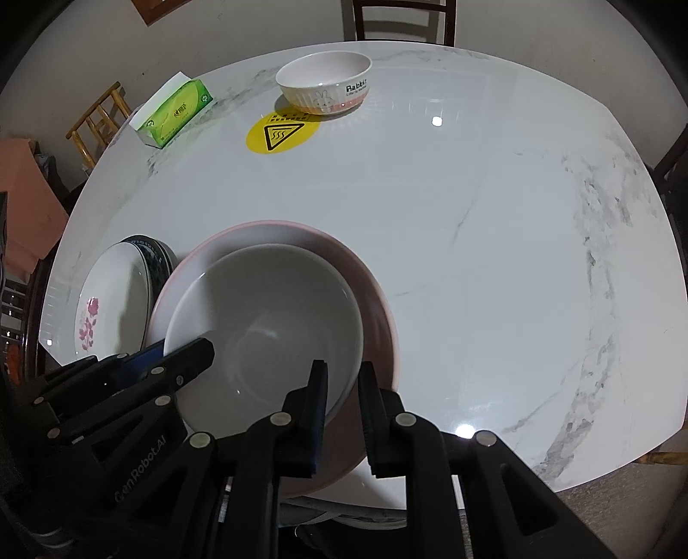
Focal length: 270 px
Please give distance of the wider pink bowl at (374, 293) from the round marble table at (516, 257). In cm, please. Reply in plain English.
In the real scene, the wider pink bowl at (374, 293) and the round marble table at (516, 257) are separated by 15.8 cm, point to point.
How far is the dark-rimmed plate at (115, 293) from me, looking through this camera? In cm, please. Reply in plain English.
The dark-rimmed plate at (115, 293) lies at roughly 23.9 cm from the camera.
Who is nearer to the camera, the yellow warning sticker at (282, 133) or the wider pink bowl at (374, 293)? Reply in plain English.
Comparing the yellow warning sticker at (282, 133) and the wider pink bowl at (374, 293), the smaller distance from the camera belongs to the wider pink bowl.
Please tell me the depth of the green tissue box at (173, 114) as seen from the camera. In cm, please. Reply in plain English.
The range from the camera to the green tissue box at (173, 114) is 29.1 cm.
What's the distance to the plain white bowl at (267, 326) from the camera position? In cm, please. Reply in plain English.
The plain white bowl at (267, 326) appears at a camera distance of 16.7 cm.
